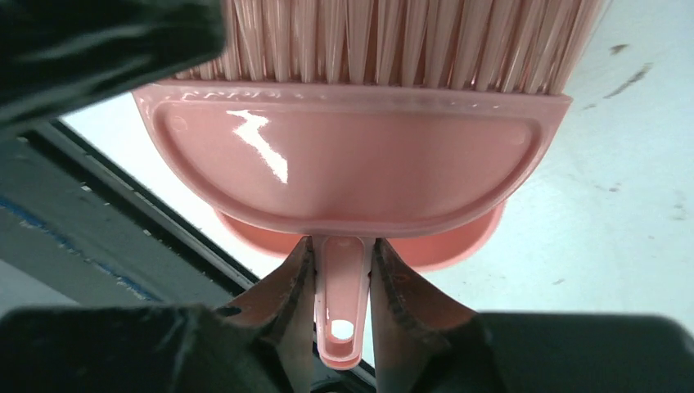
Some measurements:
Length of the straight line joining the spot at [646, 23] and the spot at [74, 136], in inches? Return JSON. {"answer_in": 11.0}
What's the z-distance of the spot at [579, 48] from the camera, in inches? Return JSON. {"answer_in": 3.4}
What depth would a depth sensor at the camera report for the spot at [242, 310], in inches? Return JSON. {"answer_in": 2.8}
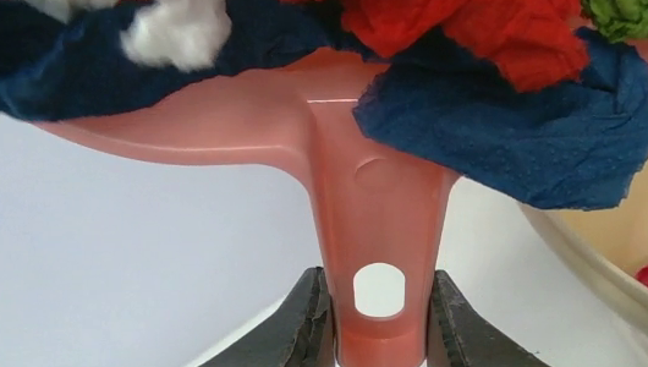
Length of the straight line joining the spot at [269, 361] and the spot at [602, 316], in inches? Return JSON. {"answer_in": 12.6}
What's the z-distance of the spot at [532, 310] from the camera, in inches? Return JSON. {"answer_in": 14.2}
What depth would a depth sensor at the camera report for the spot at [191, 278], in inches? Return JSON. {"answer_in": 18.5}
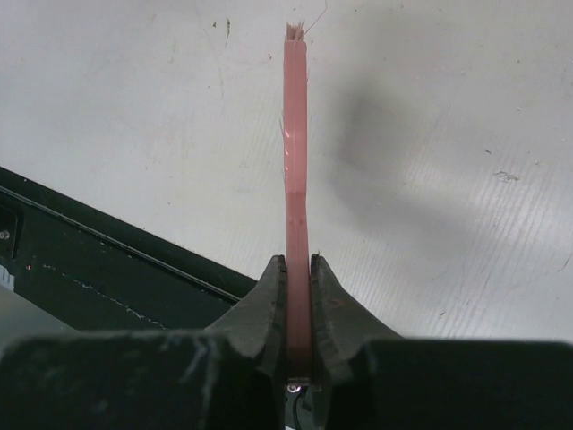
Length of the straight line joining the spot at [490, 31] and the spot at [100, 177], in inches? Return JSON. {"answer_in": 16.9}
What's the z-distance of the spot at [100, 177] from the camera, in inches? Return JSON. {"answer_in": 18.4}
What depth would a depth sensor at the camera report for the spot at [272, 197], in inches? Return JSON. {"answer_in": 15.0}
